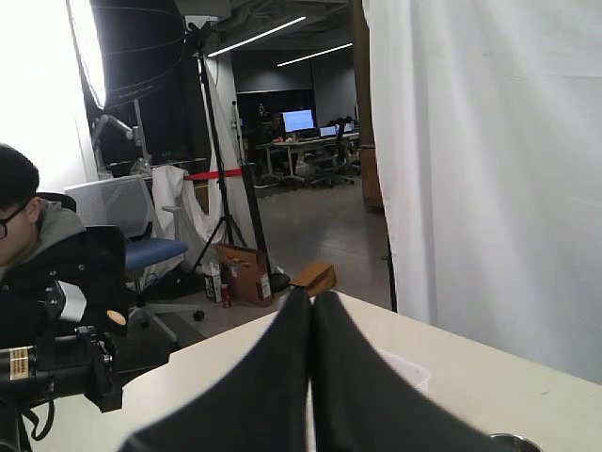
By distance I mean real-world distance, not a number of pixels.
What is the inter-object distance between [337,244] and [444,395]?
3.247m

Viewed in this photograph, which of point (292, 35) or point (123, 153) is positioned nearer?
point (123, 153)

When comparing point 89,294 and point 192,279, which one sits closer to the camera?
point 89,294

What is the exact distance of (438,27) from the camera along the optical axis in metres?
1.027

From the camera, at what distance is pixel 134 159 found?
114.15 inches

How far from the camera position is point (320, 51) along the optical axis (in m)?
6.205

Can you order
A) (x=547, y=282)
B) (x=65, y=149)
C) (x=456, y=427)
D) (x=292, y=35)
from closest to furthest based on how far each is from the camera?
(x=456, y=427) < (x=547, y=282) < (x=65, y=149) < (x=292, y=35)

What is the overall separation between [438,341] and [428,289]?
319 mm

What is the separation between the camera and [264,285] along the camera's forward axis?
2.922m

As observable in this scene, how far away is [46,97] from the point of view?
223.4cm

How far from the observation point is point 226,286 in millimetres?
3131

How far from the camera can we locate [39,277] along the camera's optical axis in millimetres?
1041

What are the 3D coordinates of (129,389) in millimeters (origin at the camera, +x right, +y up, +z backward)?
(-309, -328, -845)

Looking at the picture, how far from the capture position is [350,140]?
638.7 centimetres

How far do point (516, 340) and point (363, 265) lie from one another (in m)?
2.324

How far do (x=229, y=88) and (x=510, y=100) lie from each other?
16.745 feet

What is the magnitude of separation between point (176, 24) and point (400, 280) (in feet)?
7.809

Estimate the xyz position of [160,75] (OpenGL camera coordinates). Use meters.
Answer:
(-0.876, 0.825, -2.921)

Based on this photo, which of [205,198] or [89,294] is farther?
[205,198]

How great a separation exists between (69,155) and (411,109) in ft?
6.313

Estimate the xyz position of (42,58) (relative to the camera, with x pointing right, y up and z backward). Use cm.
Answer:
(-120.6, 69.7, -219.5)

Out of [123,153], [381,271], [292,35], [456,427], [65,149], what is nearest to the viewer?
[456,427]

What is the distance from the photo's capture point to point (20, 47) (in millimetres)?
2115
